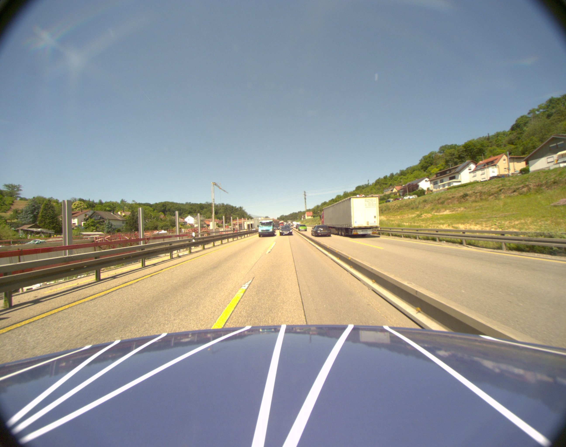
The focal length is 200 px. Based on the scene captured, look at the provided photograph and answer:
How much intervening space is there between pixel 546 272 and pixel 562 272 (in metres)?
0.40

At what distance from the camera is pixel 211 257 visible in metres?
10.8

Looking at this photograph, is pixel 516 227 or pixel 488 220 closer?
pixel 516 227

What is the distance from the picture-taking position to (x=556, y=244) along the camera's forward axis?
7.23 metres

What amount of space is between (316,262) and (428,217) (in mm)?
34012

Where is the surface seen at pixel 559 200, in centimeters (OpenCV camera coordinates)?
(3038, -281, 2194)

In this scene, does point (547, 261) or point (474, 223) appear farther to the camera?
point (474, 223)

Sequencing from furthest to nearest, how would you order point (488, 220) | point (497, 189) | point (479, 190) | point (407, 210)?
point (407, 210) > point (479, 190) > point (497, 189) > point (488, 220)

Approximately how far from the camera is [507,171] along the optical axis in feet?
195

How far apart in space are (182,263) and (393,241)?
15.1 m

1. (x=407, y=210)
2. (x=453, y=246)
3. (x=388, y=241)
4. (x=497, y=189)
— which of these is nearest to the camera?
(x=453, y=246)

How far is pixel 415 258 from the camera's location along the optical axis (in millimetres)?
8626

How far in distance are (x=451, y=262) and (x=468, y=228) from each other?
16.8 metres

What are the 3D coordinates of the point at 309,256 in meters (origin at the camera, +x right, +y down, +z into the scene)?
(1.25, 1.55, 9.99)

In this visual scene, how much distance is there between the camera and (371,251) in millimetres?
11126

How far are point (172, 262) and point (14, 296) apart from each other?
18.3ft

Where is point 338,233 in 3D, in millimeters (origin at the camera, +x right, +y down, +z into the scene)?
(6562, 941, 24099)

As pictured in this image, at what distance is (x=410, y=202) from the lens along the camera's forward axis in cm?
6380

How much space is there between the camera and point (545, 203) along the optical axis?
23267mm

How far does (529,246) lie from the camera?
8018mm

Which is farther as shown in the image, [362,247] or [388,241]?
[388,241]

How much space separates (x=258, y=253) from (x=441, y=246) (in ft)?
35.6

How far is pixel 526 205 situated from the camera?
25571 millimetres
